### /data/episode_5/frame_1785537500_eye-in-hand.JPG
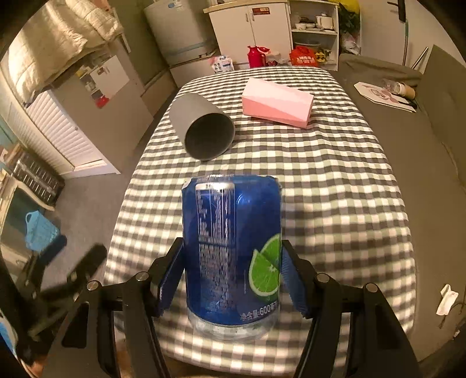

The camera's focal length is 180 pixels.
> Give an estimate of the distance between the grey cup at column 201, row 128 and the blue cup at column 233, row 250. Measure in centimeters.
21.9 cm.
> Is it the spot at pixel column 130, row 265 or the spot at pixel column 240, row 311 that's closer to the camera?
The spot at pixel column 240, row 311.
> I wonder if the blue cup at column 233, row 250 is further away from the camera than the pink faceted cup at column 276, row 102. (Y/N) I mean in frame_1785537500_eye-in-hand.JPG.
N.
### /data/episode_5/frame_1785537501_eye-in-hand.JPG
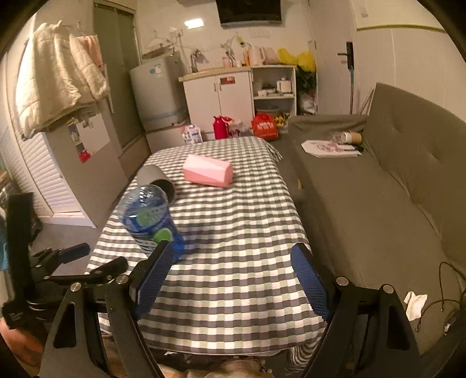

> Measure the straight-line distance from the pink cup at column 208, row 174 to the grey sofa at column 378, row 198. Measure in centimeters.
67.2 cm.
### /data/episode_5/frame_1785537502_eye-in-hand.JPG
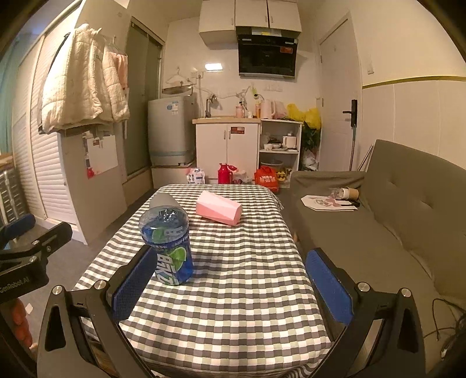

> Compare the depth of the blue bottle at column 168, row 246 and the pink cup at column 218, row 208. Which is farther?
The pink cup.
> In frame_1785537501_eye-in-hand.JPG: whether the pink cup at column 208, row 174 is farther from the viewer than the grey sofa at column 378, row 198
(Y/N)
N.
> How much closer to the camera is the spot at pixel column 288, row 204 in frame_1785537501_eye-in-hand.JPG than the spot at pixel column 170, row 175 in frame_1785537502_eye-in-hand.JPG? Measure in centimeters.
167.8 cm.
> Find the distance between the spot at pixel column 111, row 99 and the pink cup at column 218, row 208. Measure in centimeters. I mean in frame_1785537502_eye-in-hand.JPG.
113.7 cm.
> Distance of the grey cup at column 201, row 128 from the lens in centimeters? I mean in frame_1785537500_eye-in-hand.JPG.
25.7 cm.
